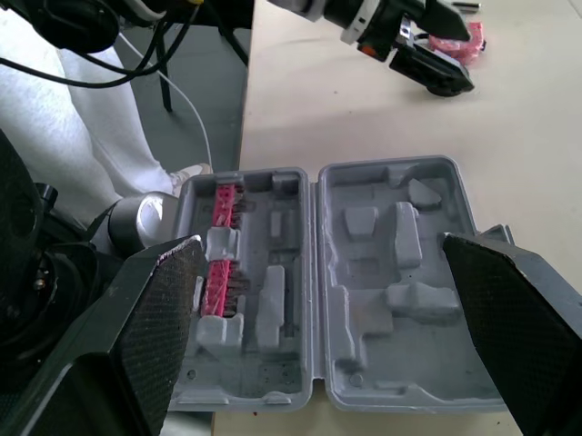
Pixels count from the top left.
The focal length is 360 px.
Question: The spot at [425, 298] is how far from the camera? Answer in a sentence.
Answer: From where the picture was taken, the spot at [425, 298] is about 256mm away.

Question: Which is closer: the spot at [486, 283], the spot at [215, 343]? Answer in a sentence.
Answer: Between the spot at [486, 283] and the spot at [215, 343], the one that comes first in depth is the spot at [486, 283].

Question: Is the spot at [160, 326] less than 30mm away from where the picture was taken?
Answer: No

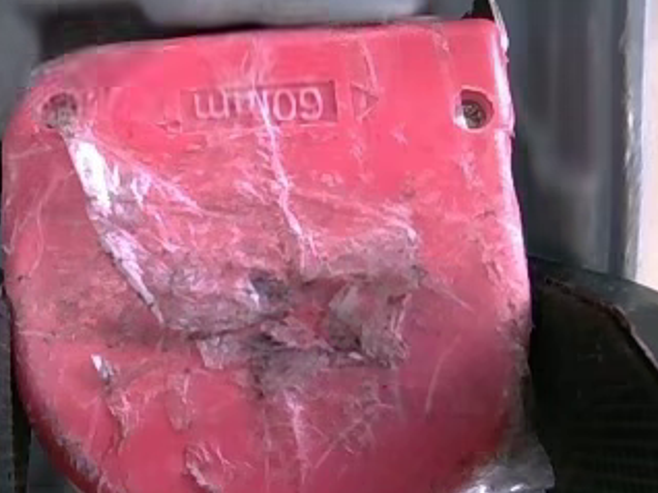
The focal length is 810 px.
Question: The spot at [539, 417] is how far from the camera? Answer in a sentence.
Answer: From where the picture was taken, the spot at [539, 417] is about 94mm away.

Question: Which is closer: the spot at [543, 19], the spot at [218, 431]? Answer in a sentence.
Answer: Between the spot at [543, 19] and the spot at [218, 431], the one that comes first in depth is the spot at [218, 431].

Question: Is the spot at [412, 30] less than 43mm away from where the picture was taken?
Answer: No

